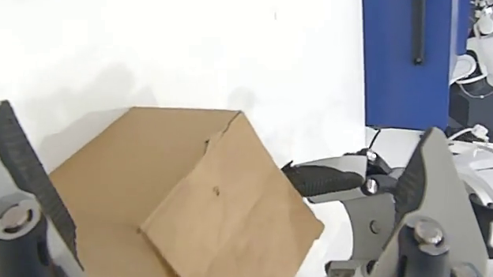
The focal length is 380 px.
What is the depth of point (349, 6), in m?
0.562
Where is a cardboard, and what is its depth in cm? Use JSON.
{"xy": [192, 228], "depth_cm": 15.4}
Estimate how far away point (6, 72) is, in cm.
17.4
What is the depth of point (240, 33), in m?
0.332
